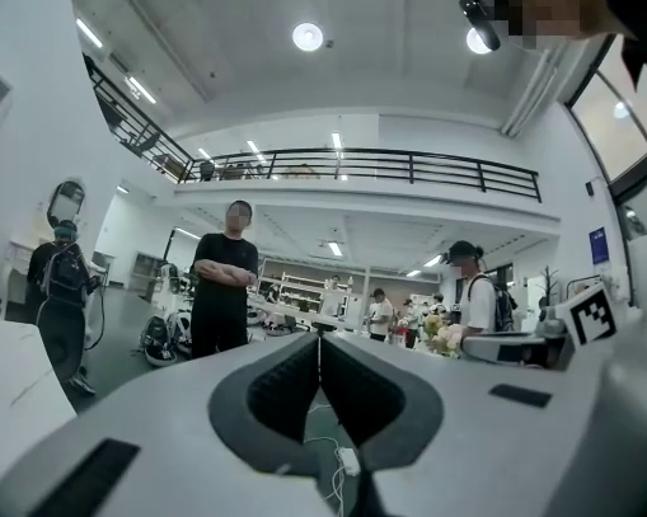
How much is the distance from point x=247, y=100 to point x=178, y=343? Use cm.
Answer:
560.0
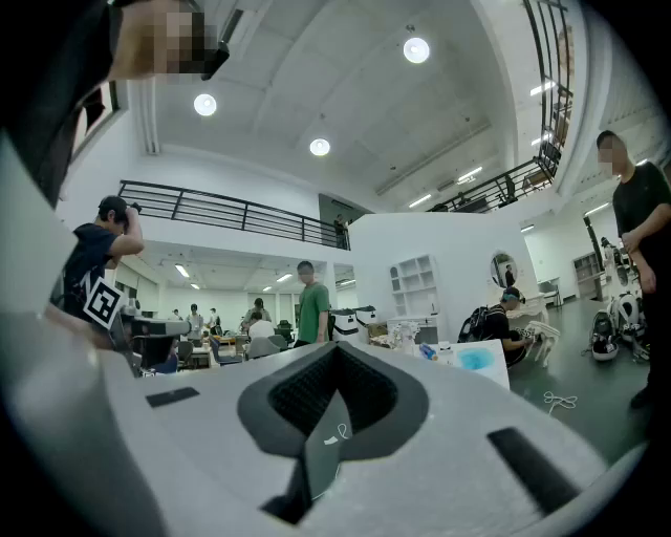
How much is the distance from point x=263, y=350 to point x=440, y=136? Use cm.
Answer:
770.3
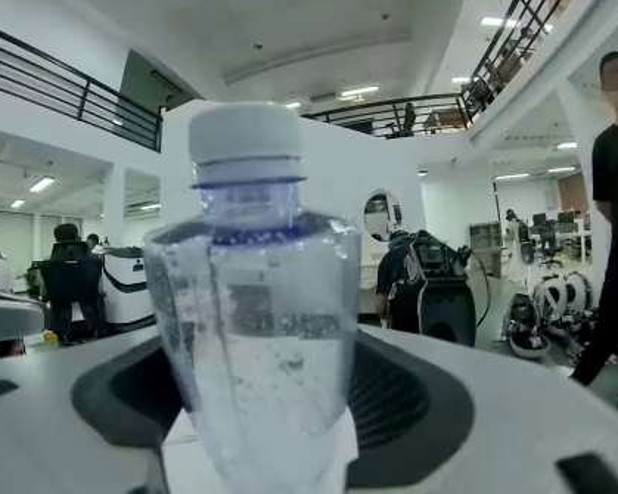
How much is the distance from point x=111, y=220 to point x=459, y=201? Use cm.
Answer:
685.5
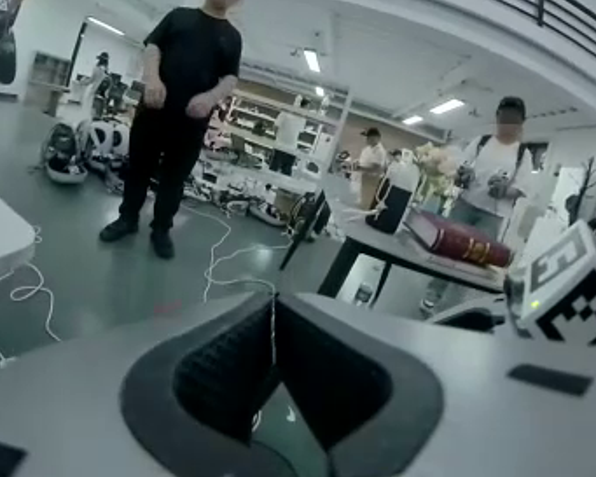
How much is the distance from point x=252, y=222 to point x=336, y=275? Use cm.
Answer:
188.4
